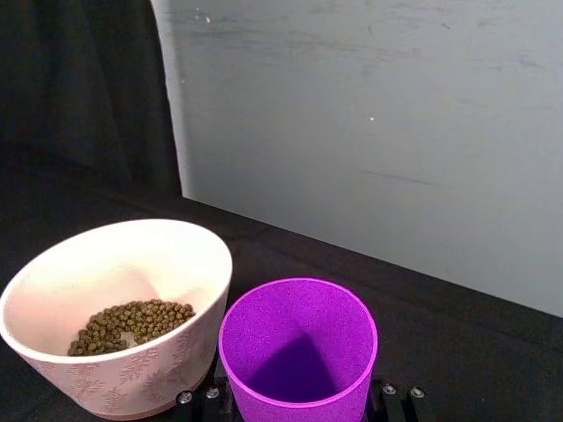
- How far is pixel x=45, y=76 from where the picture was taken (mm)?
= 711
- What is the distance between the camera and pixel x=206, y=119 (mm)?
= 815
- What's the camera's distance to pixel x=471, y=373 (mm)?
= 261
- Find the distance between pixel x=466, y=394 and the camera. Give it in mm.
= 247
- i need the depth for pixel x=310, y=326
Give it in mm.
= 158
- How far is pixel x=322, y=218 from where the picture was taken (mm)?
= 766
